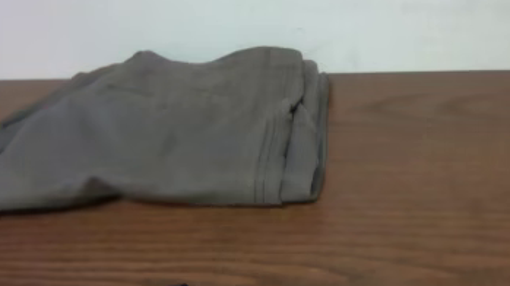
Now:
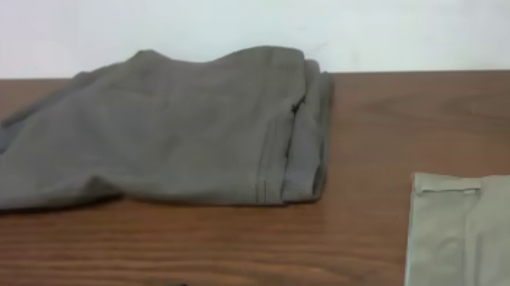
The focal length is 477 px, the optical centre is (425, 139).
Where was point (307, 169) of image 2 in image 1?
[305, 170]
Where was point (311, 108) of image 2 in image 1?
[310, 109]
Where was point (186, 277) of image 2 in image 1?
[185, 278]
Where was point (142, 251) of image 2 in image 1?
[140, 252]
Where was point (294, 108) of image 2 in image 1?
[292, 109]
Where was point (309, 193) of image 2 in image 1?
[307, 193]
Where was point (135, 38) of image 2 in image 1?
[132, 40]
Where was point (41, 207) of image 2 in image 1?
[39, 209]
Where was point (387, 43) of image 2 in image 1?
[386, 43]
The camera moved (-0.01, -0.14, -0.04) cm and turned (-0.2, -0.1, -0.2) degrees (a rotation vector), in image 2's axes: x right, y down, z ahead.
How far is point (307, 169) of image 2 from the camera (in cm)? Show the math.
Same point in image 1: (305, 170)
Lens distortion: small
Corrected for the turn = (305, 170) rotated by (0.2, 0.1, 0.2) degrees = (306, 168)
Shift in x = 306 − 307 = -1 px, too small to triangulate
Depth ≈ 39.1 cm
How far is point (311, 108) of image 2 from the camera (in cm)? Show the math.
Same point in image 1: (310, 109)
Lens distortion: small
Corrected for the turn = (310, 109) rotated by (0.2, 0.1, 0.2) degrees = (311, 107)
Shift in y = 107 − 108 = -1 px, too small to triangulate
Depth ≈ 45.6 cm
